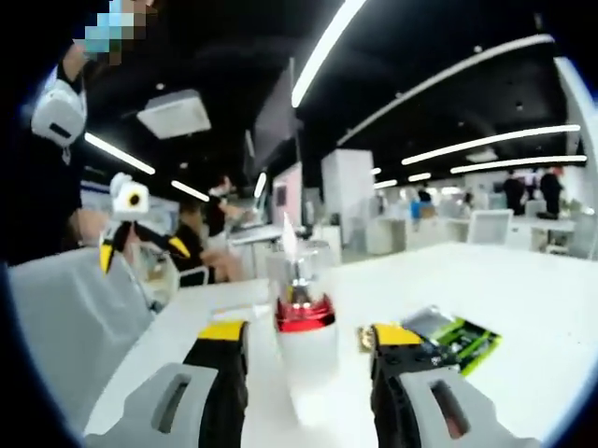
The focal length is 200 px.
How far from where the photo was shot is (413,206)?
2689mm

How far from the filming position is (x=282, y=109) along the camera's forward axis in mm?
607

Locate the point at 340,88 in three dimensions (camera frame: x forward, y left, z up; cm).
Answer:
(244.0, -45.9, 225.7)

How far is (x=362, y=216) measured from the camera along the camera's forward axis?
14.599ft

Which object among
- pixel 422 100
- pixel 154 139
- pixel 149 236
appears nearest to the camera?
pixel 149 236

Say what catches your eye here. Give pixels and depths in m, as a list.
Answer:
- bottle (305, 336): 0.103 m

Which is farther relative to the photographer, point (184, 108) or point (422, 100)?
point (422, 100)

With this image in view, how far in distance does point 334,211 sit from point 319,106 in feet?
7.70

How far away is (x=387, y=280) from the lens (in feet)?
1.57

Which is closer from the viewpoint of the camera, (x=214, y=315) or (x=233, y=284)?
(x=214, y=315)

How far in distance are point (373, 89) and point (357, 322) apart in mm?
3361

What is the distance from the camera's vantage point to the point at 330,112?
3.17 m

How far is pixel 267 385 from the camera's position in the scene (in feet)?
0.56

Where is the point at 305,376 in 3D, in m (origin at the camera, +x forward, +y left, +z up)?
(0.107, 0.004, -0.095)

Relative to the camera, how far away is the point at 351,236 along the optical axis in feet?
14.50

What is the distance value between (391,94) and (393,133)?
52.66 inches

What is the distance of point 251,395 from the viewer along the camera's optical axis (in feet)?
0.51

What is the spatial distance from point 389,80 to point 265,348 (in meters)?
3.35
